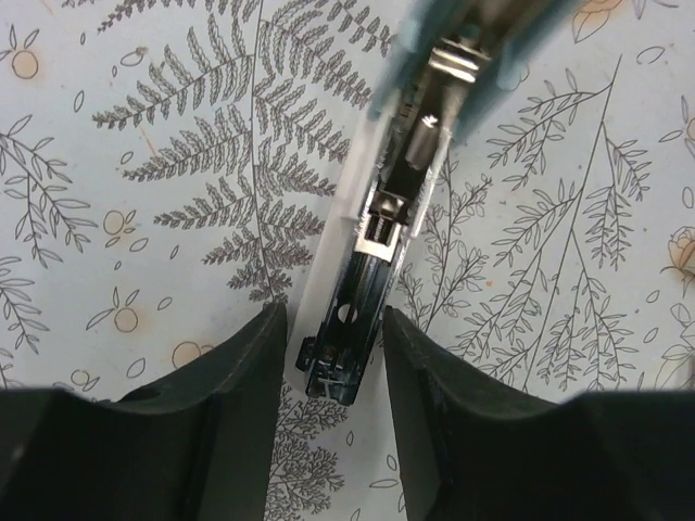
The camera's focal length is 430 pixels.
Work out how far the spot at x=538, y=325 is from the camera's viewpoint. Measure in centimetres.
16.1cm
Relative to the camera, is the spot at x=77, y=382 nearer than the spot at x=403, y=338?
No
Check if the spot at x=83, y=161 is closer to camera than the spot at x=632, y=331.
Yes
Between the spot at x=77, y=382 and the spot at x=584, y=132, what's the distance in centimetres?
20.2cm
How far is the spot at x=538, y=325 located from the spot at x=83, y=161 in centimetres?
17.1cm
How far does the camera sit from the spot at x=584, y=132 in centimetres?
15.4cm
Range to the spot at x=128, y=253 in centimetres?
14.4cm
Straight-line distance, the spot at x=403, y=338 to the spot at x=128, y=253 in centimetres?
9.7cm
